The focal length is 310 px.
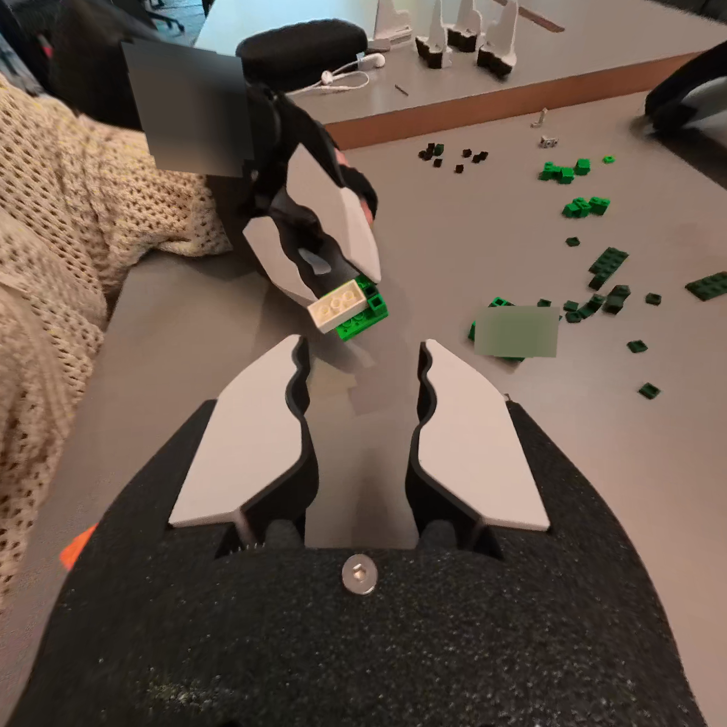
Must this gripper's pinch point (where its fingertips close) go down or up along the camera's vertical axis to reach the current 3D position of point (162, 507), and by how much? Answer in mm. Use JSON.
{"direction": "down", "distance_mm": 39}

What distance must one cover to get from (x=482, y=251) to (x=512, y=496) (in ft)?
0.83

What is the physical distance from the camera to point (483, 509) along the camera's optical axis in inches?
2.48

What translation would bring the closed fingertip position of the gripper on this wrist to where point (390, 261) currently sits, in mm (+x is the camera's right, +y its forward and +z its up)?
(24, 132, 82)

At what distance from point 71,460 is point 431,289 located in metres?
0.29

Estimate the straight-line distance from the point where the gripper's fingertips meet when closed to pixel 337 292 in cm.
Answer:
5.0

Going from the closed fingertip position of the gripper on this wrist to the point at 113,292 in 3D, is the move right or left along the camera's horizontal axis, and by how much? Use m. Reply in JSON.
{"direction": "left", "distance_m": 0.275}

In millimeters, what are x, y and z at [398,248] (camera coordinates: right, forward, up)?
(32, 283, 107)

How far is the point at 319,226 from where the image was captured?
9.74 inches

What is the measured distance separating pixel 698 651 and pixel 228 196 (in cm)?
34.5

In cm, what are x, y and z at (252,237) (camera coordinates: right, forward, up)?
(-7.7, 21.2, 8.8)

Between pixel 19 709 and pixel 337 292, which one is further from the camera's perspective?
pixel 337 292

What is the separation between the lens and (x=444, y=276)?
0.26m

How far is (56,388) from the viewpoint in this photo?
0.22 metres

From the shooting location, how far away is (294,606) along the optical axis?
4.6cm

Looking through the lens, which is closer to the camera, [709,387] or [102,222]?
[709,387]

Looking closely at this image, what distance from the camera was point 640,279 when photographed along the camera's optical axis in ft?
0.77

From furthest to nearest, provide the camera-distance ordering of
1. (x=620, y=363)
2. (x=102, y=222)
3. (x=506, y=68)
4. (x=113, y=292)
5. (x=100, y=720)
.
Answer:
(x=506, y=68), (x=113, y=292), (x=102, y=222), (x=620, y=363), (x=100, y=720)

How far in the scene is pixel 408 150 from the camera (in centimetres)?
37.2

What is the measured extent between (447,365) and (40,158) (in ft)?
1.24

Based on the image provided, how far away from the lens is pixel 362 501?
0.17 metres

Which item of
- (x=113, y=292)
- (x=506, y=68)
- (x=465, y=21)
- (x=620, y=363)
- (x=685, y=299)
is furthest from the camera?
(x=465, y=21)

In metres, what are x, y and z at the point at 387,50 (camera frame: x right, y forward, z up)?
(0.038, 0.472, 0.484)

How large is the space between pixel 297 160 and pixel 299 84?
0.36m

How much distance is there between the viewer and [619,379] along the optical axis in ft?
0.64

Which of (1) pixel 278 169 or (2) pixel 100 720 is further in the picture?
(1) pixel 278 169

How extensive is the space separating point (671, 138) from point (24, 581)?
651 millimetres
